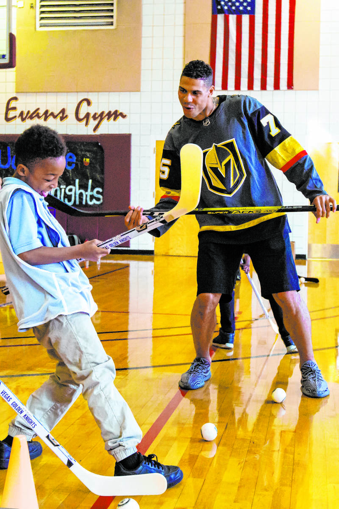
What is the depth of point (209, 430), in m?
2.029
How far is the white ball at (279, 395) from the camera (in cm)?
242.0
